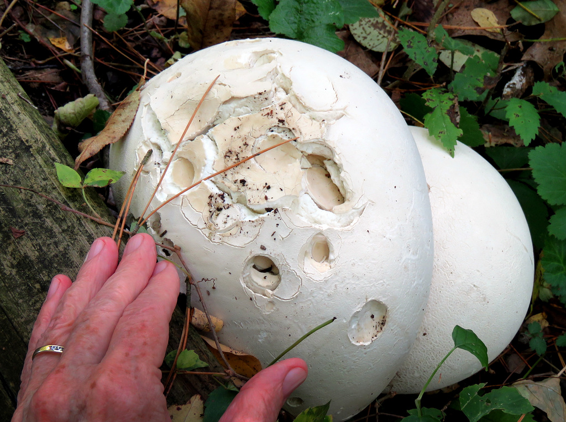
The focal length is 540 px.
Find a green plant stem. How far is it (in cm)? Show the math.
Position in the image: (430, 380)
Edge pixels: (417, 411), (454, 346)
Apparent size = √((454 - 417)² + (411 - 346)²) = 75 px
Actual size ≈ 5.2 cm
Depth = focal length × actual size / apparent size = 540 × 5.2 / 75 = 37.4 cm
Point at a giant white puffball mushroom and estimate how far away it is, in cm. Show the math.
Position in the image: (291, 208)
Edge pixels: (204, 49), (387, 380)
Apparent size = √((387 - 204)² + (380 - 49)²) = 378 px
Actual size ≈ 26.0 cm
Depth = focal length × actual size / apparent size = 540 × 26.0 / 378 = 37.1 cm
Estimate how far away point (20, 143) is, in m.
0.39
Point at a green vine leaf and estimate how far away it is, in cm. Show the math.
Position in the image: (442, 117)
Edge pixels: (434, 88), (452, 156)
Apparent size = √((452 - 434)² + (156 - 88)²) = 70 px
Actual size ≈ 6.1 cm
Depth = focal length × actual size / apparent size = 540 × 6.1 / 70 = 47.1 cm
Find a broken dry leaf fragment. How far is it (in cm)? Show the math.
Position in the image: (110, 128)
Edge pixels: (74, 168), (139, 92)
Apparent size = √((139 - 74)² + (168 - 92)²) = 100 px
Actual size ≈ 7.6 cm
Depth = focal length × actual size / apparent size = 540 × 7.6 / 100 = 41.0 cm
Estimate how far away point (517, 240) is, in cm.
44.1
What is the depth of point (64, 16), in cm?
58.6
